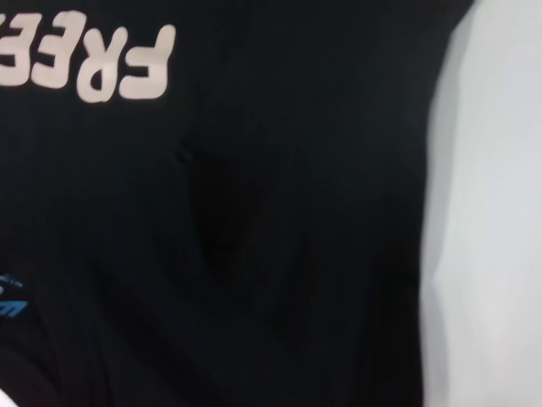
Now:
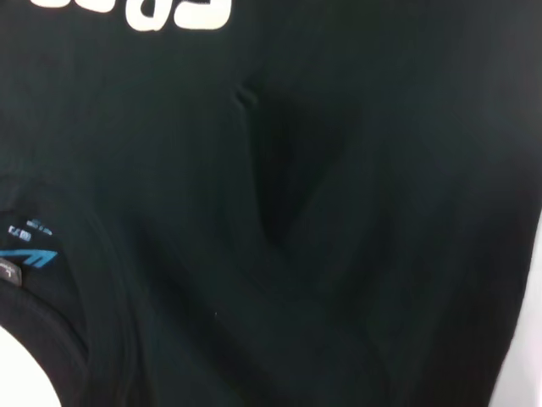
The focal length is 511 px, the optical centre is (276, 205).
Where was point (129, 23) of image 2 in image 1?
[80, 96]
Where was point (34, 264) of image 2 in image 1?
[7, 315]
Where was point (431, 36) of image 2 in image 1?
[325, 98]
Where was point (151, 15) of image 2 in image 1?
[99, 89]
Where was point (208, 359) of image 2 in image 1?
[164, 382]
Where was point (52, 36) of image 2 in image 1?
[14, 110]
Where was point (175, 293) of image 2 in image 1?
[133, 328]
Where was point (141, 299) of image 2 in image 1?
[104, 336]
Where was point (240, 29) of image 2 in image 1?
[174, 97]
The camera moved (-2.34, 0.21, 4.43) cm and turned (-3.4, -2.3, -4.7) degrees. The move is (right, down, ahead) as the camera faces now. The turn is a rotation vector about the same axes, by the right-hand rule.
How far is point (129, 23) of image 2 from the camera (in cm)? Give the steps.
Match in image 1: (80, 96)
Lens distortion: small
With the camera's turn undone = (80, 96) rotated by (3.4, 2.3, 4.7) degrees = (111, 51)
Disparity in y = 51 - 23 = 28 px
Pixels from centre = 51 - 205 = -154 px
Depth = (focal length × move down - pixels from centre × move ahead) / disparity = (511 × 0.21 - (-154) × 4.43) / 28 = (107.31 - (-682.22)) / 28 = 789.53 / 28 = 28.2 cm
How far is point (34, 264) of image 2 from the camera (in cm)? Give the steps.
Match in image 1: (7, 315)
Lens distortion: small
With the camera's turn undone = (7, 315) rotated by (3.4, 2.3, 4.7) degrees = (28, 261)
Disparity in x = 28 - 34 = -6 px, too small to triangulate
Depth by eye ≈ 28.8 cm
